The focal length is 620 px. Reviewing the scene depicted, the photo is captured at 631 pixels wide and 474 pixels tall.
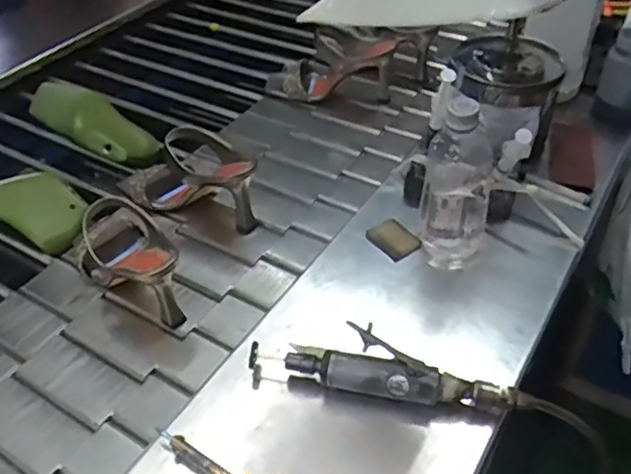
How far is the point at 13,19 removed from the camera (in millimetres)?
1674

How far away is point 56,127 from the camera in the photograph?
1.03m

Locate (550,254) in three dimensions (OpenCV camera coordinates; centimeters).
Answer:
(26.5, 2.0, 70.0)

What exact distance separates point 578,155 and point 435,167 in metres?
0.30

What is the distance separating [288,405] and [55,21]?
1.54 meters

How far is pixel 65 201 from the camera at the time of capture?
82.6 centimetres

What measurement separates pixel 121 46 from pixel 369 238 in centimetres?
88.5

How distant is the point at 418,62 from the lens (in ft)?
3.65

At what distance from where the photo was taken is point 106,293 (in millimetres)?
743

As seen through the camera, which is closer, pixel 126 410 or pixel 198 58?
pixel 126 410

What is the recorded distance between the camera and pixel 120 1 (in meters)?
1.82

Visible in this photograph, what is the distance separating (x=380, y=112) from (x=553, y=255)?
18.13 inches

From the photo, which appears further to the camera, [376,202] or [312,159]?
[312,159]

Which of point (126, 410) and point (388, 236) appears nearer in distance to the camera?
point (126, 410)

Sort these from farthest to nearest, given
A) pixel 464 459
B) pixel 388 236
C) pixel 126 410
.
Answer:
pixel 388 236 → pixel 126 410 → pixel 464 459

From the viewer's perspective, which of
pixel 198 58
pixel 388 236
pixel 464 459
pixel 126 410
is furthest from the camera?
pixel 198 58

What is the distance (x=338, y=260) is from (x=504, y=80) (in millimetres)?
338

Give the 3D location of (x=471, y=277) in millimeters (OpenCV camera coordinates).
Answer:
(168, 44, 668)

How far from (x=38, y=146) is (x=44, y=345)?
0.52m

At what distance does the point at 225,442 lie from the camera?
53.6cm

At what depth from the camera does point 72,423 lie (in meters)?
0.61

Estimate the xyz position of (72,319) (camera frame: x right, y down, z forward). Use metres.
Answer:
(-0.277, 0.094, 0.710)

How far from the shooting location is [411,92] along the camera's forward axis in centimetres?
108.7
